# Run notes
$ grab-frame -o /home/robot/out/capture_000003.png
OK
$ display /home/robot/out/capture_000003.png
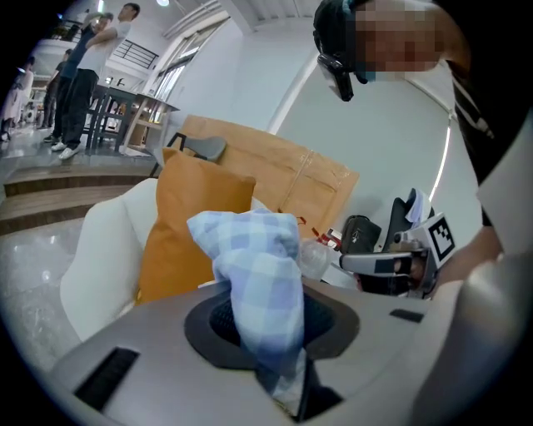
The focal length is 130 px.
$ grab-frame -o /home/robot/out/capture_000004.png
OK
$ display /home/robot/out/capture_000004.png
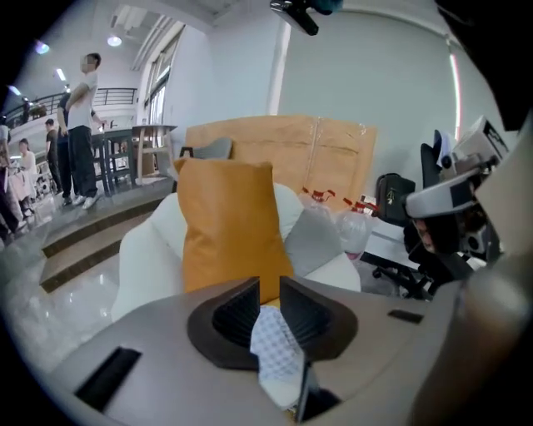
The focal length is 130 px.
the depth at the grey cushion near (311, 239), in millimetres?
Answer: I'd say 518 mm.
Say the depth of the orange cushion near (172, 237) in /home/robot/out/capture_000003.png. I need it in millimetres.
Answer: I'd say 263 mm.
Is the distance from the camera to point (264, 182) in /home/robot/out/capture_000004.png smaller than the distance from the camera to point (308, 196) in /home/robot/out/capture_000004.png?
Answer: Yes.
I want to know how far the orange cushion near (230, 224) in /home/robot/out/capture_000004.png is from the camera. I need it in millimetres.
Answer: Close to 317 mm.
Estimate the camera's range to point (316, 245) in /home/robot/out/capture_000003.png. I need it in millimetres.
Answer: Looks like 732 mm.
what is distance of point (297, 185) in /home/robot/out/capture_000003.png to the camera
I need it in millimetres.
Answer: 925 mm from the camera.
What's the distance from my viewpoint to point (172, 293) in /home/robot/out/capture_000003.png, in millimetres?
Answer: That's 234 mm.
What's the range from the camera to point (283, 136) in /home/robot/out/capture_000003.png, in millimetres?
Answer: It's about 1076 mm away.
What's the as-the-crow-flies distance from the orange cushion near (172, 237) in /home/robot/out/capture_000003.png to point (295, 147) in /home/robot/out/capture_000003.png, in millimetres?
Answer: Best guess: 955 mm.
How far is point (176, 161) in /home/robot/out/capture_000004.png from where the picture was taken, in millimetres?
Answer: 351 mm from the camera.
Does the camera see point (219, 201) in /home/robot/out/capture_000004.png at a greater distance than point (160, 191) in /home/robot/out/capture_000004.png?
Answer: No.
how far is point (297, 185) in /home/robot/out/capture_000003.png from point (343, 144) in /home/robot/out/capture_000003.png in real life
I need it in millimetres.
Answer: They're about 611 mm apart.
